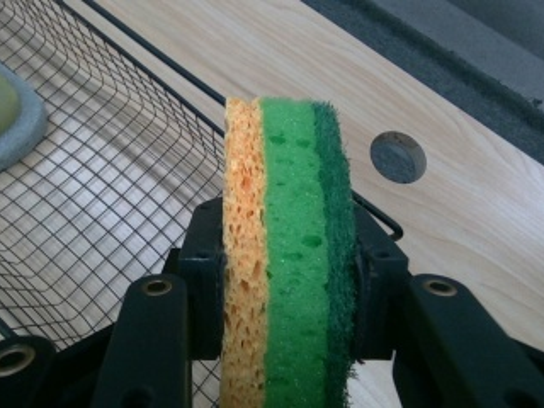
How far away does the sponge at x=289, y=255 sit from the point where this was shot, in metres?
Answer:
Close to 0.079 metres.
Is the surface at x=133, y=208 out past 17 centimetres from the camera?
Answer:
Yes
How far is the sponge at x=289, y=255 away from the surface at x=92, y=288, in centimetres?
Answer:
Somewhere around 20.6 centimetres.
